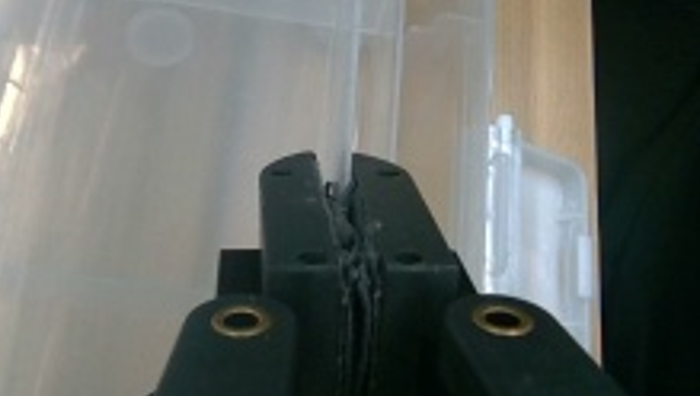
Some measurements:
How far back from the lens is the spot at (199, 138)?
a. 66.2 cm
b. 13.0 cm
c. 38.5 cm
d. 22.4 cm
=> d
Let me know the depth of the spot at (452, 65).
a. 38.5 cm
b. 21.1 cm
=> b
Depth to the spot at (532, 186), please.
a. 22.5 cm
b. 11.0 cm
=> a
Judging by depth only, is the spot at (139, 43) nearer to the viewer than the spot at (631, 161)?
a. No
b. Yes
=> b
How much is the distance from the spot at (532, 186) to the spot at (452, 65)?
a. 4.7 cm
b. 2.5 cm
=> a
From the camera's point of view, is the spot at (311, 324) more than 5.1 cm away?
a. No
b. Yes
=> b
